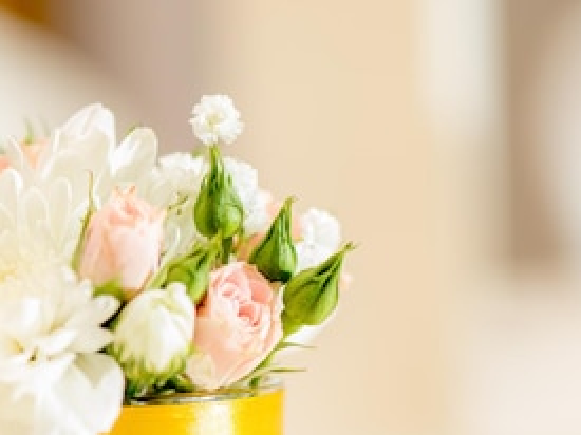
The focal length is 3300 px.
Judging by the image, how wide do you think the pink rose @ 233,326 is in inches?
0.7 in

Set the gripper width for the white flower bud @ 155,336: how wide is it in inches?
0.6 in

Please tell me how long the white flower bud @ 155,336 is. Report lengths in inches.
0.9 in

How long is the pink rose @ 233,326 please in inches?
1.0 in

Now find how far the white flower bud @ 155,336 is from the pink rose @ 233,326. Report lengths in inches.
0.7 in

